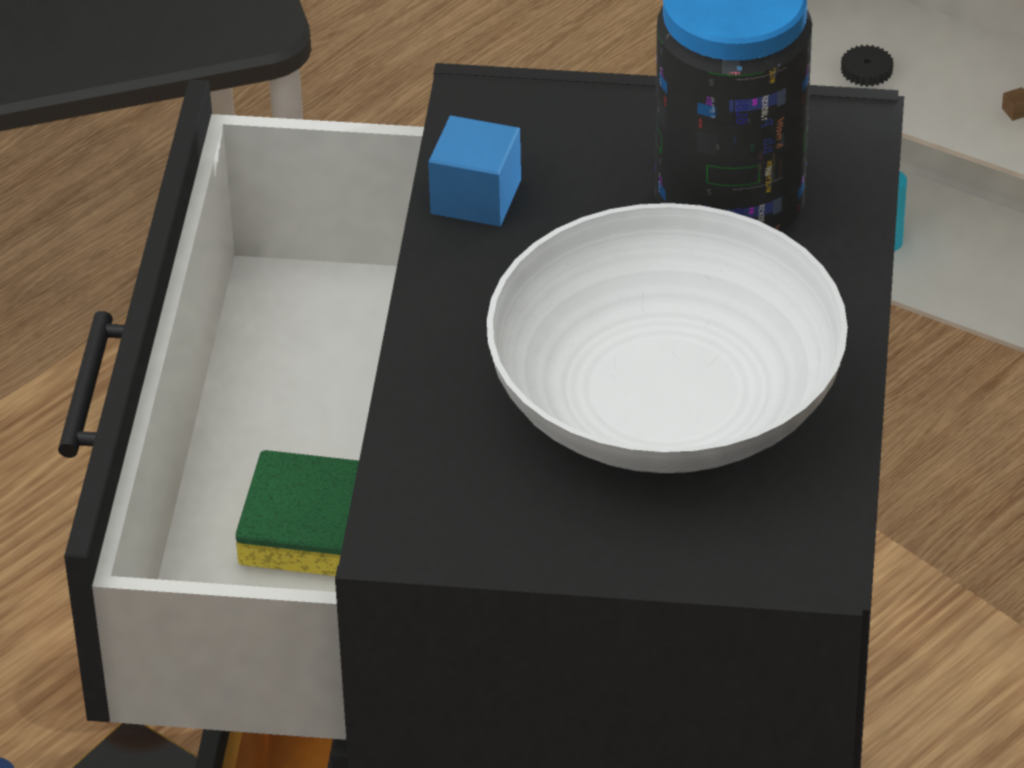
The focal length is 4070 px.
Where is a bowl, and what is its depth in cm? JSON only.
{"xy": [666, 336], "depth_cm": 214.2}
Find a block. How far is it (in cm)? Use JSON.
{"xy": [475, 170], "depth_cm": 218.7}
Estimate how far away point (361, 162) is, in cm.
233.9
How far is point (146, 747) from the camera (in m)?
2.689
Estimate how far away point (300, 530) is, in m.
2.208
